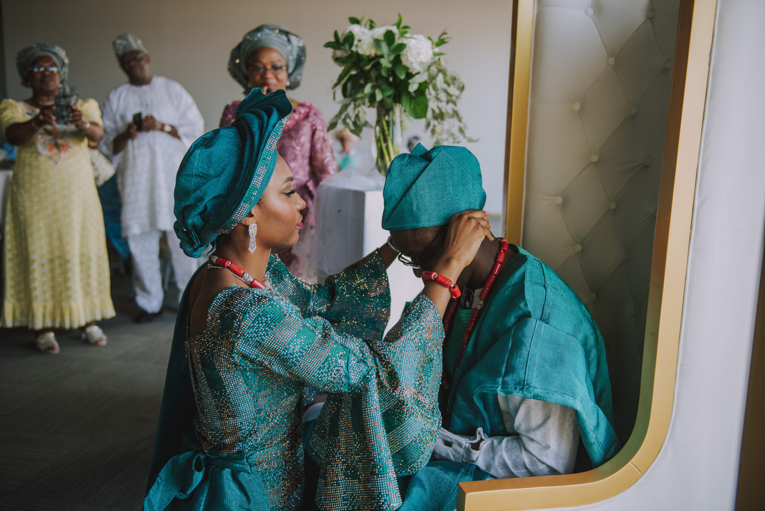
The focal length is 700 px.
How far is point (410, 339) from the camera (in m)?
1.357
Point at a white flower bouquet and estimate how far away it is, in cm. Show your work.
Position in the image: (395, 84)
Edge pixels: (335, 30), (473, 141)
Size in the image = sqrt((473 - 335)**2 + (141 - 30)**2) = 177 px
Real size ~ 61.1 cm
Distance from the camera = focal length * real size / size in the image = 700 * 61.1 / 177 = 241.6 cm
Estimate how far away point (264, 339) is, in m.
1.317
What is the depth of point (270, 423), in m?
1.454
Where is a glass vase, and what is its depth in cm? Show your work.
Position in the image: (387, 136)
Edge pixels: (384, 175), (393, 105)
Size in the image = sqrt((393 - 384)**2 + (175 - 105)**2) = 71 px
Real size ~ 25.5 cm
Distance from the camera = focal length * real size / size in the image = 700 * 25.5 / 71 = 251.4 cm
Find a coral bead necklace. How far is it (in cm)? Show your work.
Position in the image: (475, 311)
Edge pixels: (441, 381), (506, 239)
Size in the image = sqrt((506 - 441)**2 + (381 - 239)**2) = 156 px
Real size ~ 34.0 cm
Distance from the camera = focal length * real size / size in the image = 700 * 34.0 / 156 = 152.6 cm
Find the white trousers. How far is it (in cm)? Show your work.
Position in the image: (152, 270)
Edge pixels: (155, 311), (159, 231)
Size in the image = sqrt((159 - 155)**2 + (311 - 231)**2) = 80 px
Real size ~ 44.8 cm
Distance from the camera = focal length * real size / size in the image = 700 * 44.8 / 80 = 392.0 cm
